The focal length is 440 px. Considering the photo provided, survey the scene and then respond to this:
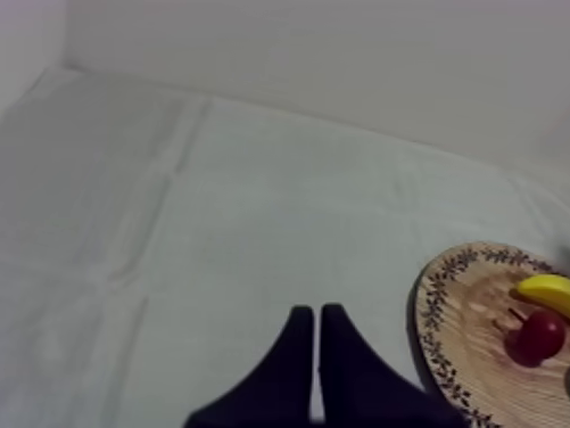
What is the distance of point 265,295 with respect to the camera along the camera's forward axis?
37.1 centimetres

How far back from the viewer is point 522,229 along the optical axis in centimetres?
56.5

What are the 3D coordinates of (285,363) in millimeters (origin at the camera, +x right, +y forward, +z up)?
(0, 86, -30)

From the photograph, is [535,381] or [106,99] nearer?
[535,381]

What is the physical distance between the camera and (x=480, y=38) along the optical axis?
605 millimetres

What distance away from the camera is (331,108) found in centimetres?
67.7

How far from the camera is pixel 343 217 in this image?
0.488 meters

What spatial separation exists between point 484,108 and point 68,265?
64.3 cm

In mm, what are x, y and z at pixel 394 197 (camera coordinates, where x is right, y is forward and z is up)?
(138, 546, 21)

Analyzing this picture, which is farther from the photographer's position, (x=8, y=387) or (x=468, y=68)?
(x=468, y=68)

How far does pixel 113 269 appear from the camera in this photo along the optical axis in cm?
35.3

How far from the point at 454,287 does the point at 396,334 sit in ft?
0.314

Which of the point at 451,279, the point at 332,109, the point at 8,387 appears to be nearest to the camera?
the point at 8,387

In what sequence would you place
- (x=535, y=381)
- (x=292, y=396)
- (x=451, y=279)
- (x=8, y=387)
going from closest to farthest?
(x=292, y=396) < (x=8, y=387) < (x=535, y=381) < (x=451, y=279)

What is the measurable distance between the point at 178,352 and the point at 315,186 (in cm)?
28.3

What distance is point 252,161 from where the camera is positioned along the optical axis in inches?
21.30

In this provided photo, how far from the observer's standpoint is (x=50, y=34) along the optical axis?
57.2 cm

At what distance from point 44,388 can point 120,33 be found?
551 millimetres

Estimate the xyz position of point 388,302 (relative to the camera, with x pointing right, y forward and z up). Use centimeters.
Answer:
(9.6, 39.7, -8.2)

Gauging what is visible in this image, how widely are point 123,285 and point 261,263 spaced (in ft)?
0.417

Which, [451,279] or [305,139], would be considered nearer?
[451,279]

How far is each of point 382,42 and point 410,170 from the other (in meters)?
0.200

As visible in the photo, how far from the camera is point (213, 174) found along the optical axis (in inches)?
19.63
